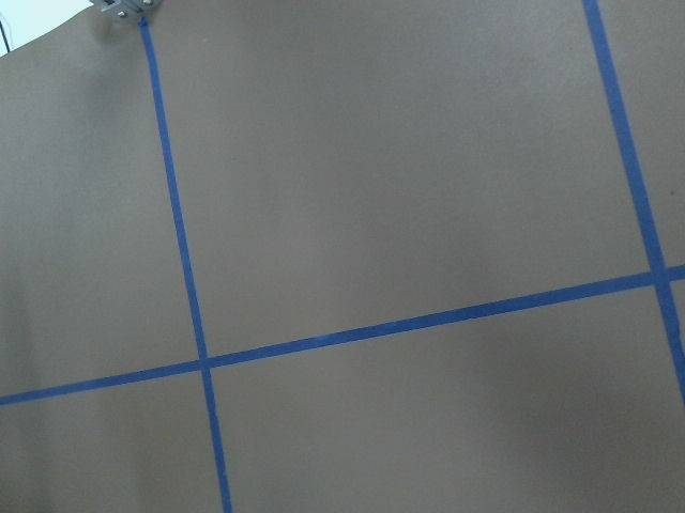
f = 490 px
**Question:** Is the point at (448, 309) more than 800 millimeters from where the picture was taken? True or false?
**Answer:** false

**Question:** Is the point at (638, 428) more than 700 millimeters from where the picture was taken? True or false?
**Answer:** false

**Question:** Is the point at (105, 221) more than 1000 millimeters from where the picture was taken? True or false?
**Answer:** false

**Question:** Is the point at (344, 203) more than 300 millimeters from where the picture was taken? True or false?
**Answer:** true

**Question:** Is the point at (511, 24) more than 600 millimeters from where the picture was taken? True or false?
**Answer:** false

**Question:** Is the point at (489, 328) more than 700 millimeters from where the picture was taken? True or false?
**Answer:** false

